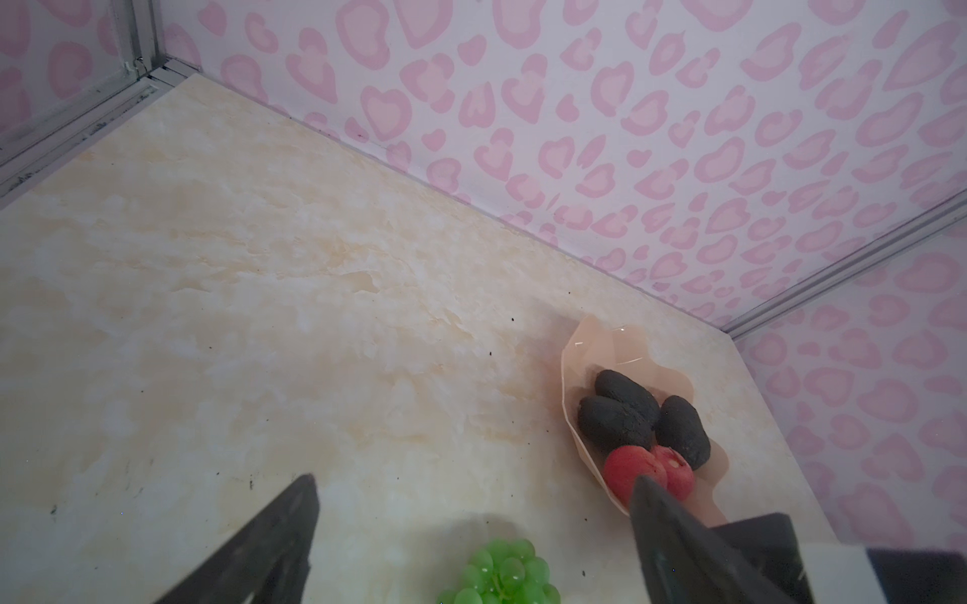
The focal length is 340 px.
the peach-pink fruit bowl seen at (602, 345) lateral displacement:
right: 18.3 cm
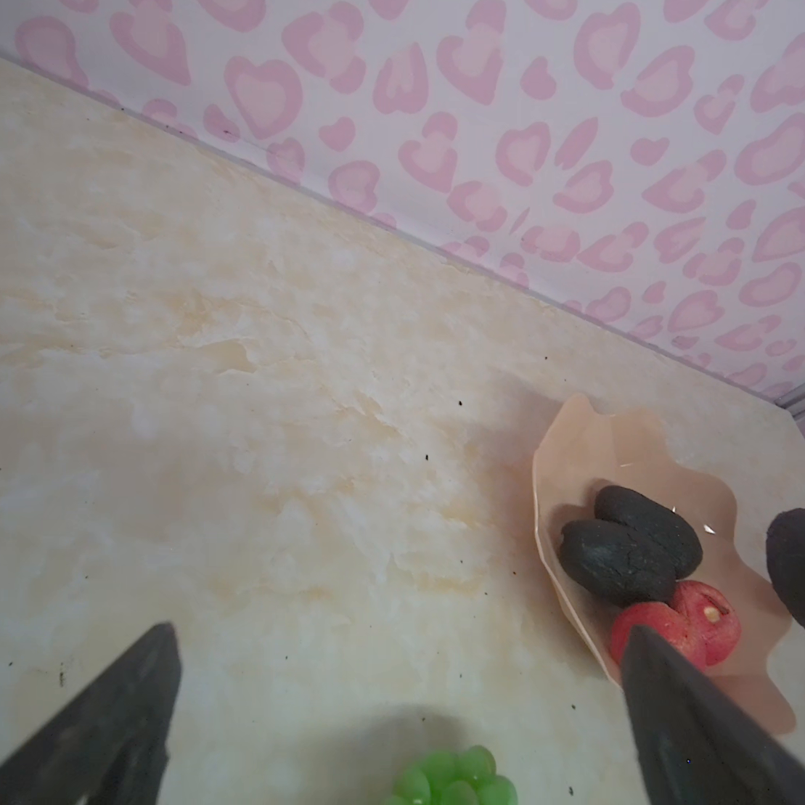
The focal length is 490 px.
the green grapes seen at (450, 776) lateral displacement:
right: 2.7 cm
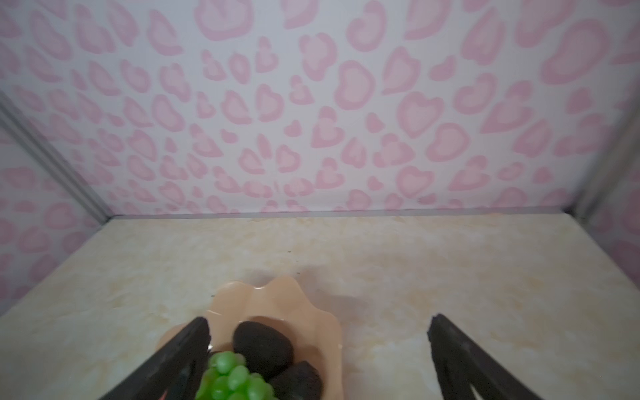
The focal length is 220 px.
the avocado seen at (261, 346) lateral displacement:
left: 7.0 cm
